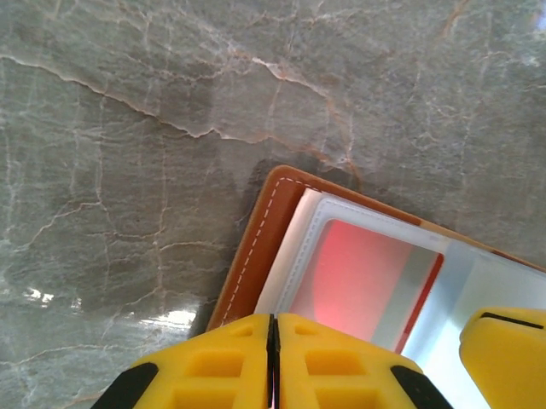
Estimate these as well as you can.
### Sideways distance, fingertips to the brown cover at x=287, y=182 in meters? Use signs: + is right.
0.004

### Is the brown cover at x=287, y=182 still farther away than 0.047 m along the line the tool tip is pointing? Yes or no?
no

### In this wrist-cam shot, should you move up or down to point straight at the brown cover at x=287, y=182?
up

